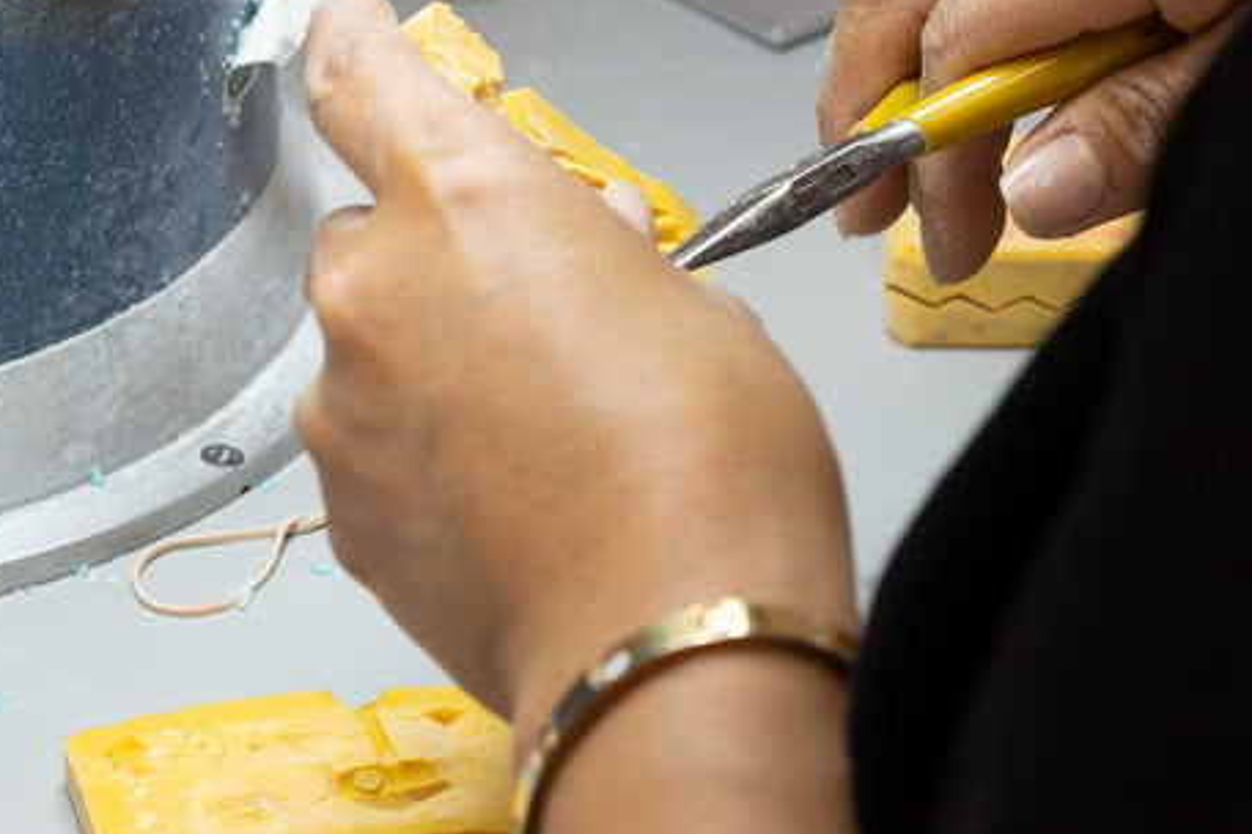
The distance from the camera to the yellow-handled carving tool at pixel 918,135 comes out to 714 millimetres.
